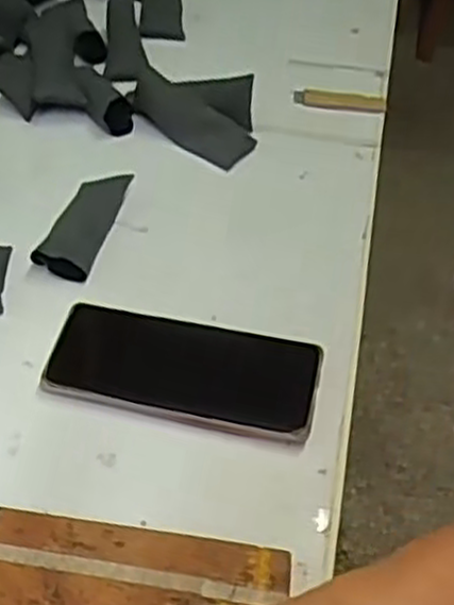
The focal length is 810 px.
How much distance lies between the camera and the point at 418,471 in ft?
4.657

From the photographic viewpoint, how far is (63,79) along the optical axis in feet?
2.337

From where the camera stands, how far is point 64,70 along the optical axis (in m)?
0.722

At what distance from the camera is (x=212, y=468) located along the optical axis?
0.458 metres

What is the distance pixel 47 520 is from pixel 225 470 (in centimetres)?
10.9

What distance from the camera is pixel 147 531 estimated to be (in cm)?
40.7

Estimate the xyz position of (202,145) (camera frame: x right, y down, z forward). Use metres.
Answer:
(-0.022, -0.122, 0.682)

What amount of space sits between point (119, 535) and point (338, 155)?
1.338 ft

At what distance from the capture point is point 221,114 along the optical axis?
69.1 cm

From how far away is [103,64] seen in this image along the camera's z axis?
0.758 m

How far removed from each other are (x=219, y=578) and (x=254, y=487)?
72 mm

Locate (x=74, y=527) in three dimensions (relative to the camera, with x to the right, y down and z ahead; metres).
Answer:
(-0.078, 0.116, 0.401)

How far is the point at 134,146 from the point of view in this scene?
688 millimetres

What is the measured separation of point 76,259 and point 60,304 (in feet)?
0.117

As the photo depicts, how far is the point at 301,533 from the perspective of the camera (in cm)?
43.3

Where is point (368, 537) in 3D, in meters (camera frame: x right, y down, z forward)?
(0.231, 0.382, 1.311)

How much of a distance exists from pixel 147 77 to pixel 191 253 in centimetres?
19.1

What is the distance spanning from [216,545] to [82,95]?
43.4cm
